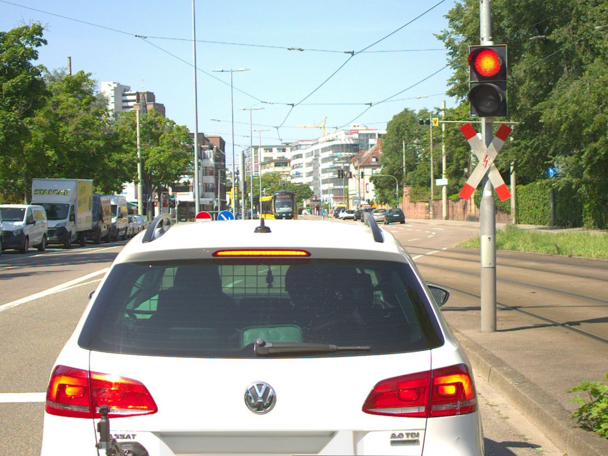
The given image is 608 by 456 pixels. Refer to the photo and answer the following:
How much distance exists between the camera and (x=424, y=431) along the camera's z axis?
15.3 feet

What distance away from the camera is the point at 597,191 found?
55265mm

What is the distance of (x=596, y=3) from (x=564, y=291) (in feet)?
123

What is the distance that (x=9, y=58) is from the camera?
5733 centimetres

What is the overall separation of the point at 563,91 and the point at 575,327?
42.7 meters

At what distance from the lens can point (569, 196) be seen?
6807cm

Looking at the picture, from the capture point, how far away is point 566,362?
11.2 metres

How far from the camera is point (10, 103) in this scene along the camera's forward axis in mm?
54513

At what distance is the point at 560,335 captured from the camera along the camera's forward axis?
1352 cm

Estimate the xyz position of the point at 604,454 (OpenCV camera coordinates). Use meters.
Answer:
(1.68, 1.26, 7.29)

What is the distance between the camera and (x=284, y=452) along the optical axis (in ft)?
14.6

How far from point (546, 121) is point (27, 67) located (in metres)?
24.4

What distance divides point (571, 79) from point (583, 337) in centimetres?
4405

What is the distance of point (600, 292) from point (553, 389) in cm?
1059

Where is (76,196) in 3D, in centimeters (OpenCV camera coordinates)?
(-1025, -142, 5875)

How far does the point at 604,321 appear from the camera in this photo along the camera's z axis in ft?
49.8

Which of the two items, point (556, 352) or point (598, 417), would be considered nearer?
point (598, 417)

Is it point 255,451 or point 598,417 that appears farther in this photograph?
point 598,417

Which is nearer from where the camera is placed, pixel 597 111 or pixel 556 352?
pixel 556 352

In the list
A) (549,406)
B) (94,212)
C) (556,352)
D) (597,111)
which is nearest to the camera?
(549,406)

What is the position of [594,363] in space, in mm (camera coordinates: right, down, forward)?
(2472, 1146, 11098)

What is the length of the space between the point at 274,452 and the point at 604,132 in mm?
49938

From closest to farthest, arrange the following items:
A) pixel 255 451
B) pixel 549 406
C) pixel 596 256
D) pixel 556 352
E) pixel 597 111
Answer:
pixel 255 451 < pixel 549 406 < pixel 556 352 < pixel 596 256 < pixel 597 111
